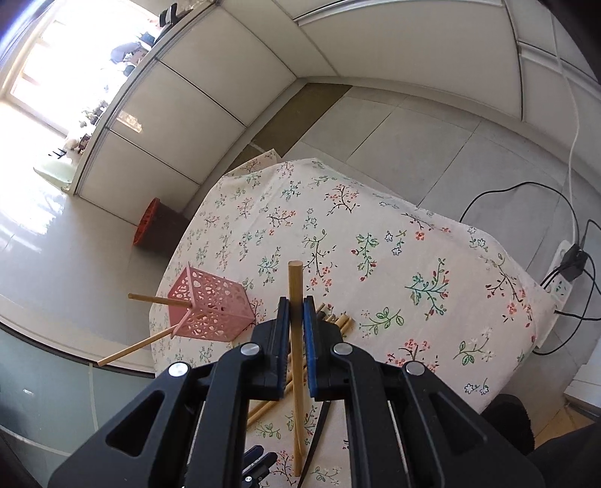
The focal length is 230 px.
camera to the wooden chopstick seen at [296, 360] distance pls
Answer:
Somewhere near 12.7 cm.
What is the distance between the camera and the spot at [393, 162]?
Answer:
Approximately 57.1 cm.
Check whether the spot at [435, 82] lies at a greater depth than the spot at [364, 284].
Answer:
yes
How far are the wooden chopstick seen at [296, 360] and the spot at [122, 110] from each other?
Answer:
It's about 122.8 cm.
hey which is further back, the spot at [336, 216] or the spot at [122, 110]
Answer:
The spot at [122, 110], by depth.
